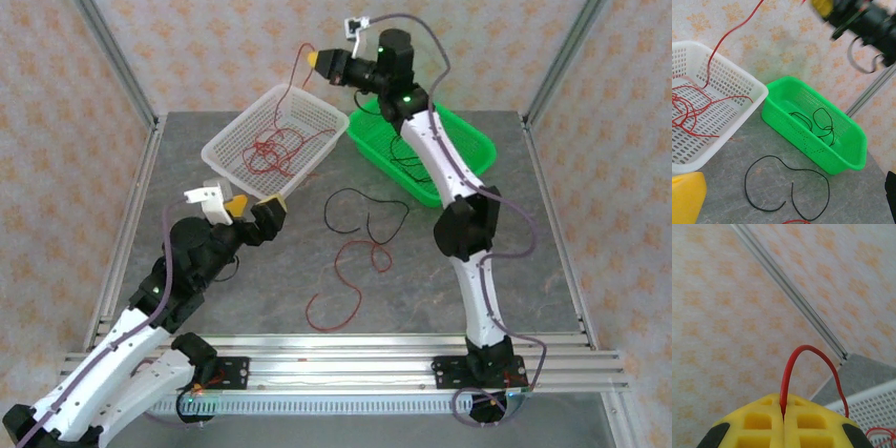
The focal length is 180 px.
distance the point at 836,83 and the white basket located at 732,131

590 millimeters

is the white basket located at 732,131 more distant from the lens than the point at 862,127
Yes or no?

No

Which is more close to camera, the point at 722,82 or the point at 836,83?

The point at 722,82

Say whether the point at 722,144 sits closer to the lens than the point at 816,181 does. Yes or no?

Yes

